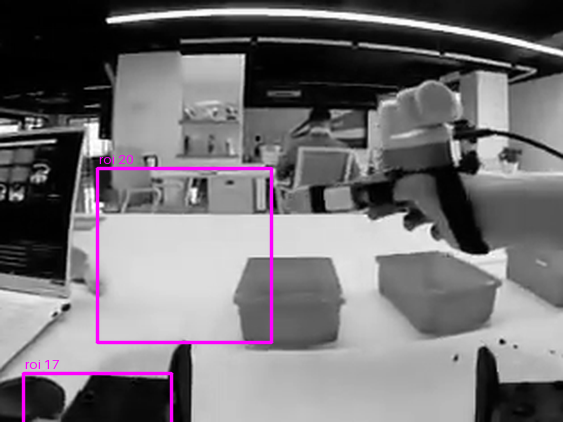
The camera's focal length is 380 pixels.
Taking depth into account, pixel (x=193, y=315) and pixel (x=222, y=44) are 4.60 m apart.
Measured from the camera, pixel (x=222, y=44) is 4.43 m away.
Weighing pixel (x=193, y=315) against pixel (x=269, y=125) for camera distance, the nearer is pixel (x=193, y=315).
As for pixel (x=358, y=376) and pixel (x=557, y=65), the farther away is pixel (x=557, y=65).
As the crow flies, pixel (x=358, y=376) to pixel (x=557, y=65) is 5.43 m.
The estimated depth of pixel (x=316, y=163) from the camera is 2.83 m.
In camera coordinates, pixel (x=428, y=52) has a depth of 4.35 m.
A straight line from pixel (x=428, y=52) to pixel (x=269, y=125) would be 2.34 m long.
